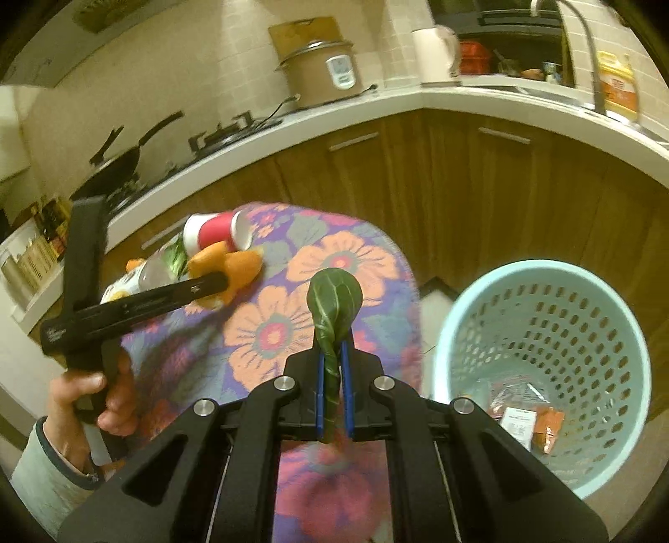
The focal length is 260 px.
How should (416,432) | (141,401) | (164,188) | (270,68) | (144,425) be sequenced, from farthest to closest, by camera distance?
(270,68), (164,188), (141,401), (144,425), (416,432)

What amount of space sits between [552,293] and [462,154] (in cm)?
49.2

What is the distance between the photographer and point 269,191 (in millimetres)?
569

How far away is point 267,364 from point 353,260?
0.13 metres

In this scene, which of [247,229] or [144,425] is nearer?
[144,425]

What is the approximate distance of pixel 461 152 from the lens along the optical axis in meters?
0.58

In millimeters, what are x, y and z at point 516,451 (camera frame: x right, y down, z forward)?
(49, 48, 43)

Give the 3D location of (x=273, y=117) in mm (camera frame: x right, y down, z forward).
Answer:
(-255, -654, 931)

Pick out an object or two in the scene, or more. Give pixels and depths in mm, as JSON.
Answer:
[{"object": "white counter", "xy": [376, 104], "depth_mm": 545}, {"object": "light blue perforated basket", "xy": [543, 284], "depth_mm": 240}, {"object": "rice cooker", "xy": [322, 70], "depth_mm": 649}, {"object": "green leaf", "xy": [334, 301], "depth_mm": 109}]

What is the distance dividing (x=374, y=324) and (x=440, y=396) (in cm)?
8.3

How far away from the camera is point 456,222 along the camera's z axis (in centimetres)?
75.7

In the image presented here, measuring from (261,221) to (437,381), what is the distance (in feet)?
1.07

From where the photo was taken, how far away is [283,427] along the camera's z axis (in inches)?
2.51

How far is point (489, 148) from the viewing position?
48.6 cm

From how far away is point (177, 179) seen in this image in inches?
17.68

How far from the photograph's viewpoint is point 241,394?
0.17m

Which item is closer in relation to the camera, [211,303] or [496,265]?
[211,303]

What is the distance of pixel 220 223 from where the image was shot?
298mm
